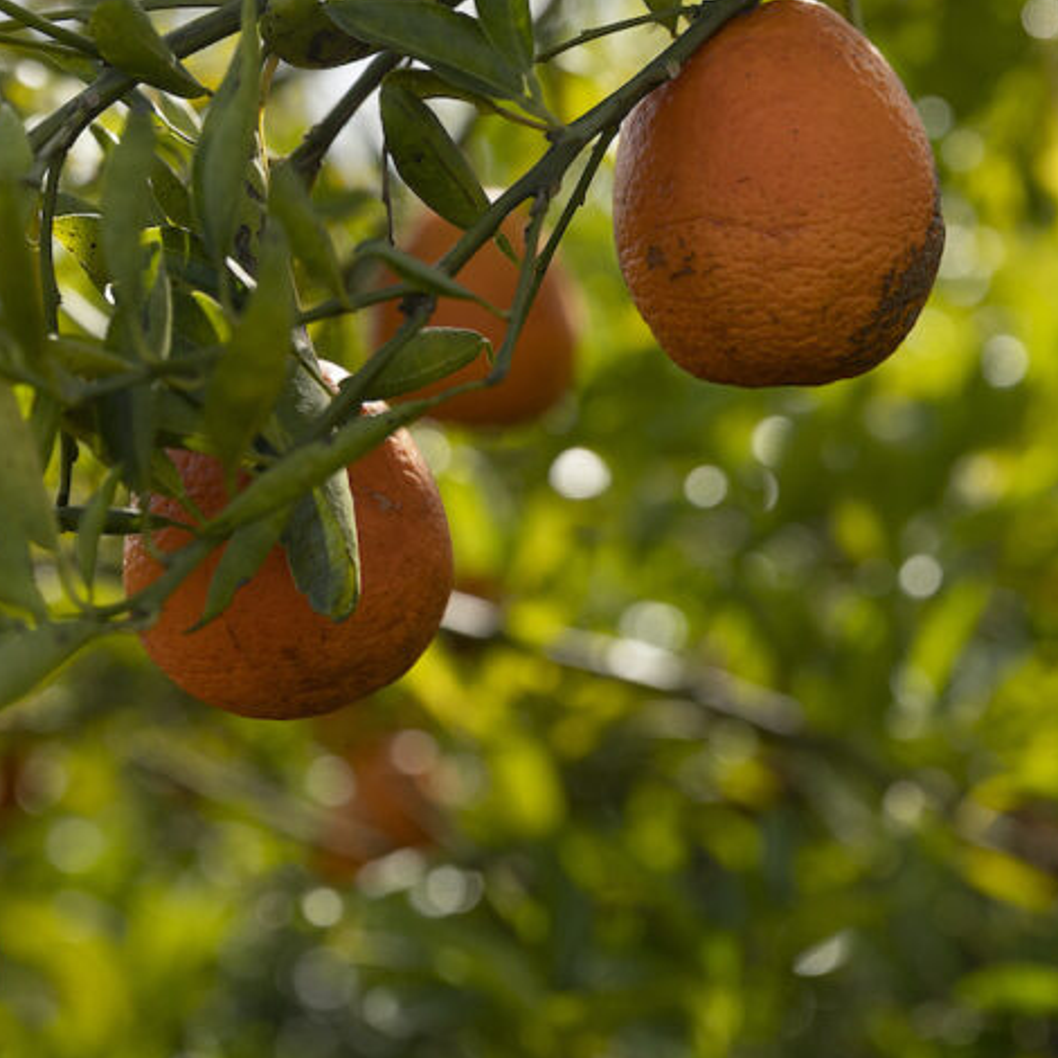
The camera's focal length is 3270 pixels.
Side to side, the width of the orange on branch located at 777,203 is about 6.2 cm.
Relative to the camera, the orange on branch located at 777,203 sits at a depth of 62.7 cm.
